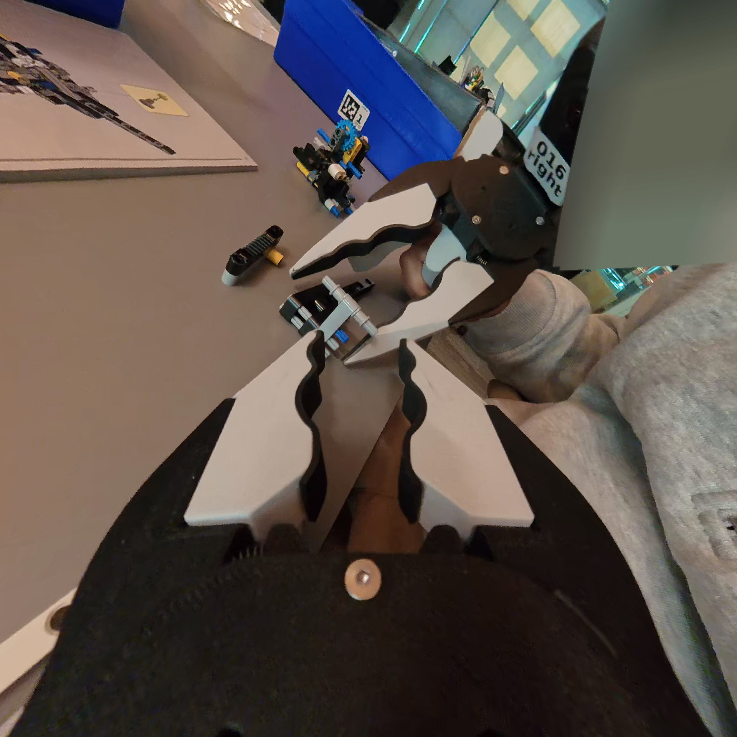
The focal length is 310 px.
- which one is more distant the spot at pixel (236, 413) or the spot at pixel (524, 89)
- the spot at pixel (524, 89)
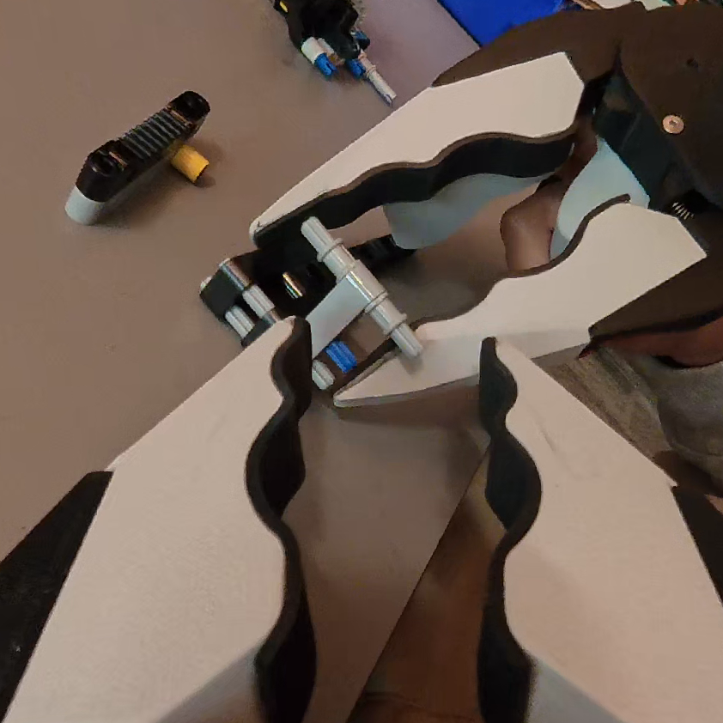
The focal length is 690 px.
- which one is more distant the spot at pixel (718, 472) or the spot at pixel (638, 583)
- the spot at pixel (718, 472)
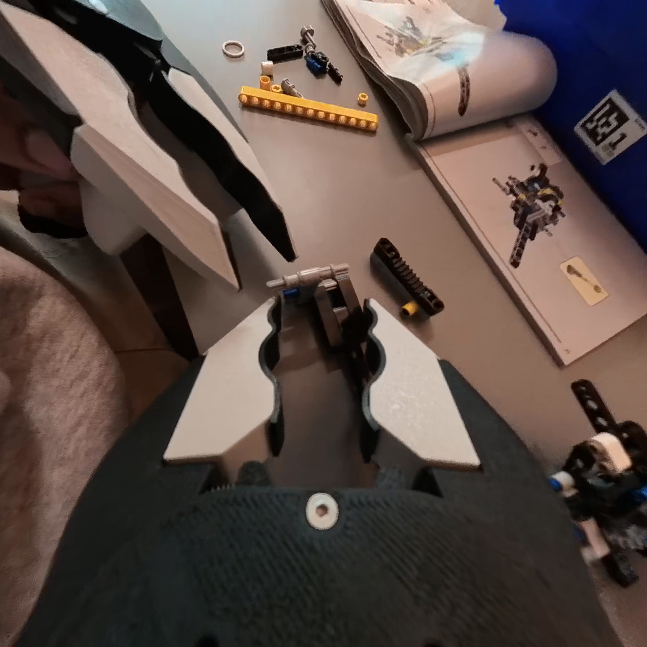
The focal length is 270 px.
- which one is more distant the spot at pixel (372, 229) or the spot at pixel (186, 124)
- the spot at pixel (372, 229)
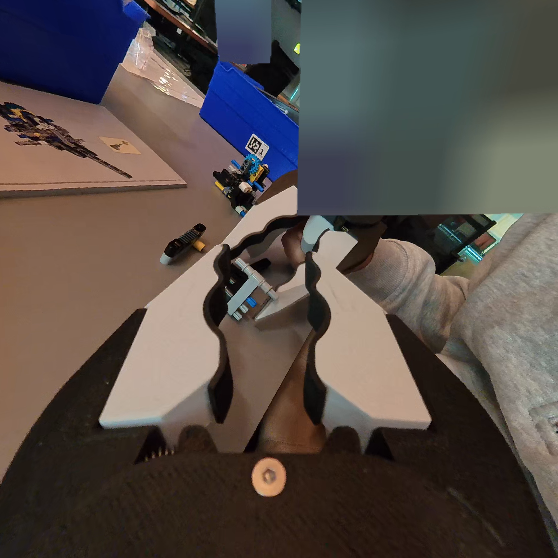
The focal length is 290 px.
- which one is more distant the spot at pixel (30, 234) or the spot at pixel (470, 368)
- the spot at pixel (470, 368)
